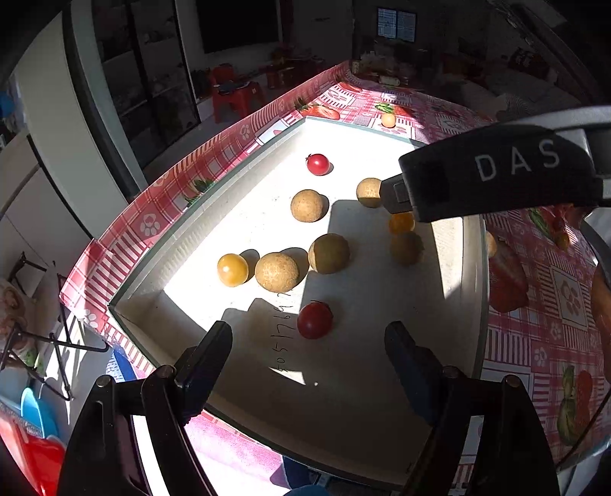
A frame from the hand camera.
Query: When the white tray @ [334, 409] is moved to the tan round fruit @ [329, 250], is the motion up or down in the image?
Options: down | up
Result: up
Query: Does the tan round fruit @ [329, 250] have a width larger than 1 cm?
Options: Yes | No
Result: Yes
